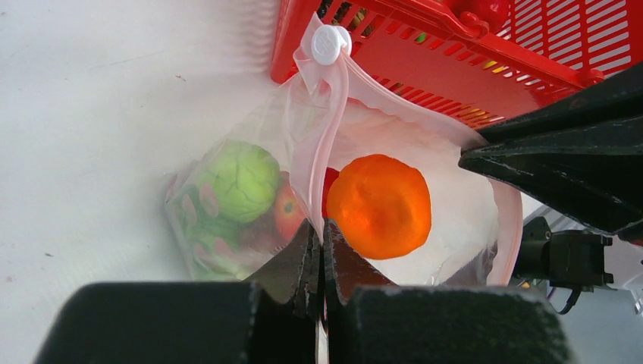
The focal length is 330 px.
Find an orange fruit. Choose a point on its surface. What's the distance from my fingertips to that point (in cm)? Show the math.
Where the fingertips would meet: pixel (322, 226), depth ≈ 14.9 cm
Orange fruit: pixel (379, 205), depth ≈ 20.7 cm
Forward = object depth - fingertip depth = 20.7 - 14.9 = 5.8 cm
Right of the fingertips ≈ 3.5 cm
Down from the fingertips ≈ -0.6 cm
Straight-line distance = √(forward² + right² + down²) = √(5.8² + 3.5² + (-0.6)²) = 6.8 cm
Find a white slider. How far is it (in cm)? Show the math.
Position in the image: (330, 44)
Edges: (312, 45), (351, 45)
Apparent size = 351 - 312 = 39 px
True size ≈ 1.7 cm
Distance from the camera = focal length · true size / apparent size = 330 · 1.7 / 39 = 14.4 cm
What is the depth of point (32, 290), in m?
0.321
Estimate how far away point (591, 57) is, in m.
0.444
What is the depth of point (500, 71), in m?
0.328
